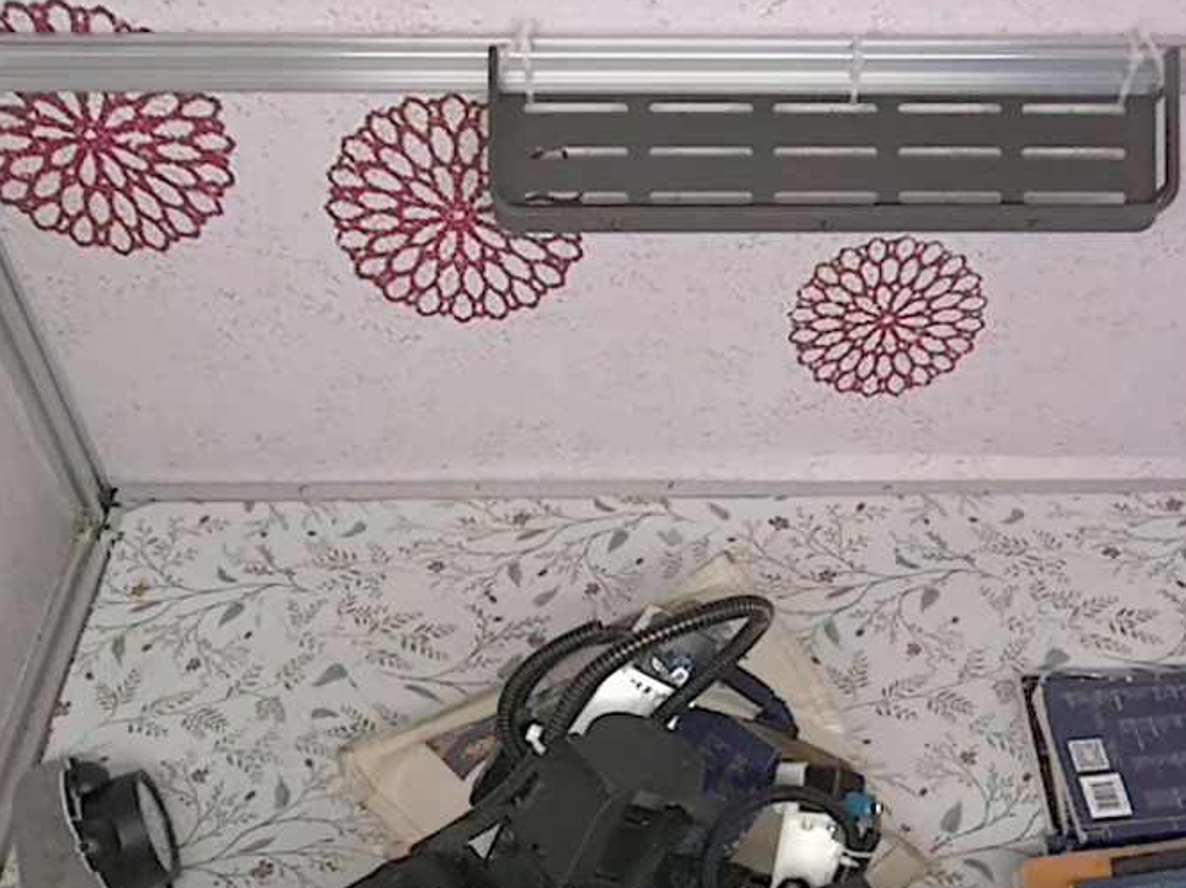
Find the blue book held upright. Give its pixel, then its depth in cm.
(1115, 755), 99.2 cm
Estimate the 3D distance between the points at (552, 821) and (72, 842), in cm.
49.0
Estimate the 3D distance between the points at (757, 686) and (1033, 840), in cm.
32.9
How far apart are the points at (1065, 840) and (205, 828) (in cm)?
64.8
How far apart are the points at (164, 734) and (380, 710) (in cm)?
17.2
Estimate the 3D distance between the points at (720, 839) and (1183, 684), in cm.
49.6
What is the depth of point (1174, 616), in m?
1.147
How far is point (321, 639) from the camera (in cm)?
113.0
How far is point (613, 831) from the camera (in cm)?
55.8
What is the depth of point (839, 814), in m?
0.761
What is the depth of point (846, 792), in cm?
77.7
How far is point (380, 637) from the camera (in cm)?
113.0
